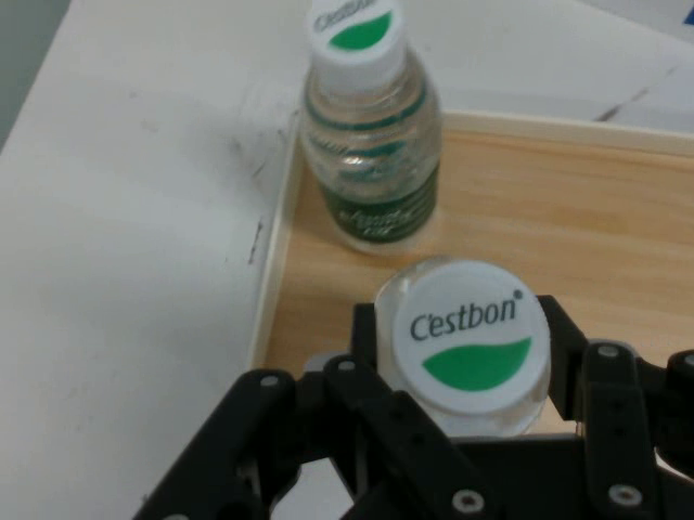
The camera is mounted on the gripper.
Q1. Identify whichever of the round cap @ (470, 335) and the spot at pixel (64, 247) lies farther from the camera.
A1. the spot at pixel (64, 247)

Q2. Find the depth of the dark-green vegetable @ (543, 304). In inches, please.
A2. not in this picture

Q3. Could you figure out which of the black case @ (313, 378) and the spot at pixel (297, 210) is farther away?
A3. no black case in view

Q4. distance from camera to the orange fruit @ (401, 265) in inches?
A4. not in the image

